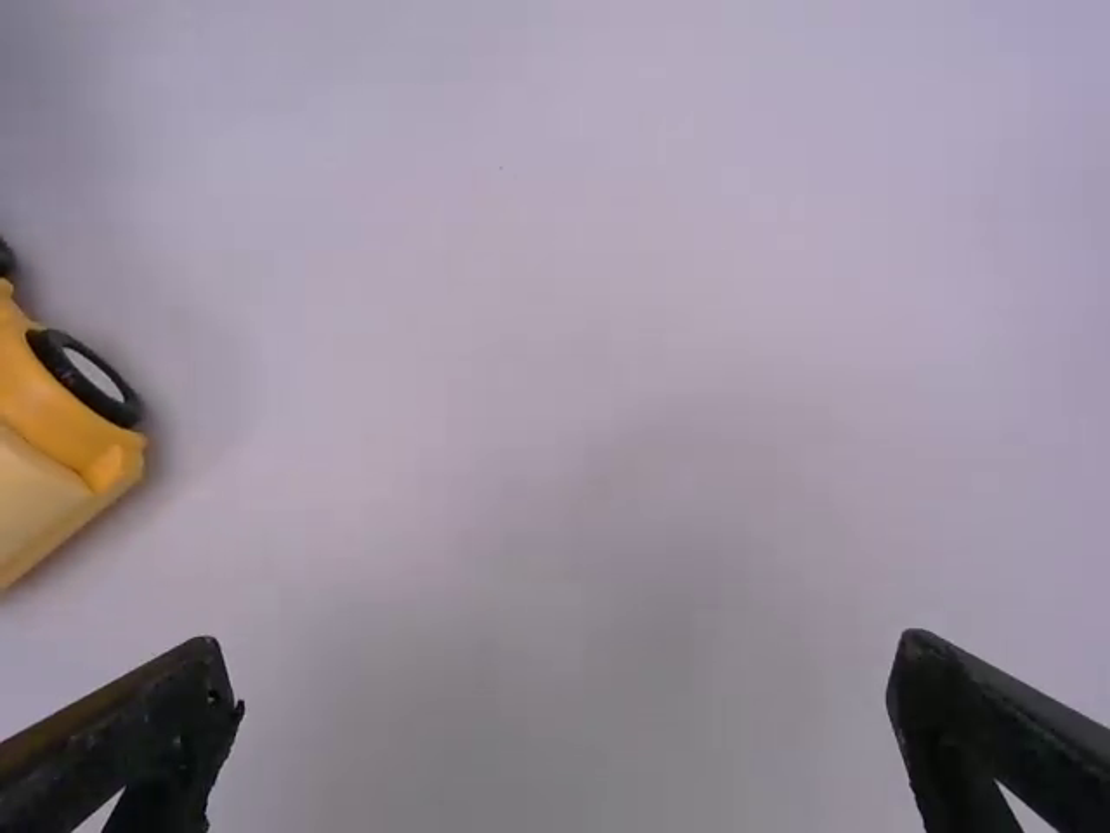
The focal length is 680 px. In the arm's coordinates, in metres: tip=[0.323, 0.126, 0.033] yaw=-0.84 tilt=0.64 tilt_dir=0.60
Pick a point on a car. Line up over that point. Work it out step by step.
Car: pixel (61, 424)
Where the gripper would land: (535, 621)
Offset right in the image: about -0.096 m
Offset up in the image: about 0.042 m
Image right, in the arm's axes = (cos(yaw), sin(yaw)) = (cos(-0.84), sin(-0.84)) = (0.667, -0.745)
Image up, in the arm's axes = (-sin(yaw), cos(yaw)) = (0.745, 0.667)
Move = offset right * image right + offset up * image up = -0.096 * (0.667, -0.745) + 0.042 * (0.745, 0.667) = (-0.033, 0.100) m
Goal = tip + move = (0.323, 0.126) + (-0.033, 0.100) = (0.290, 0.226) m
Length of the move = sqrt((-0.033)^2 + 0.100^2) = 0.105 m
Lined up before the move (within 0.02 m)? 0.105 >= 0.02, so no
